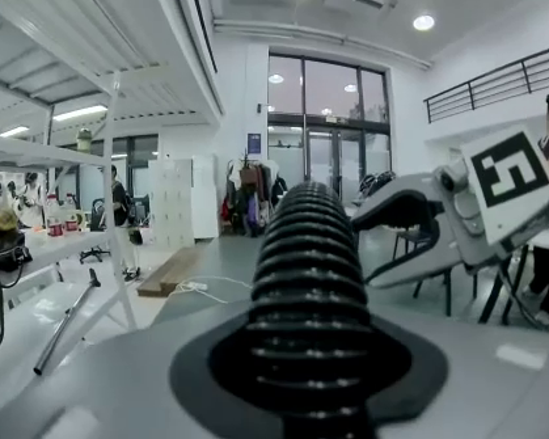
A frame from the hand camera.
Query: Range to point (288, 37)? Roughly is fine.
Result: 3.7m.
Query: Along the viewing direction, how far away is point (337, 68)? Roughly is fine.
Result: 4.5m.
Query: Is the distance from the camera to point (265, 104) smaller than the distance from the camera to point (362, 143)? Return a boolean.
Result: True
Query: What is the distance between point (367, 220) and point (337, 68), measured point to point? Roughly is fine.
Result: 6.3m.
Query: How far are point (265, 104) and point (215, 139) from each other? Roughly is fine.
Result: 1.4m.
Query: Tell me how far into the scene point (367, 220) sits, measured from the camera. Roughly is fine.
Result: 0.2m.
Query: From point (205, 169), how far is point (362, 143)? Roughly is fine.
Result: 4.1m.
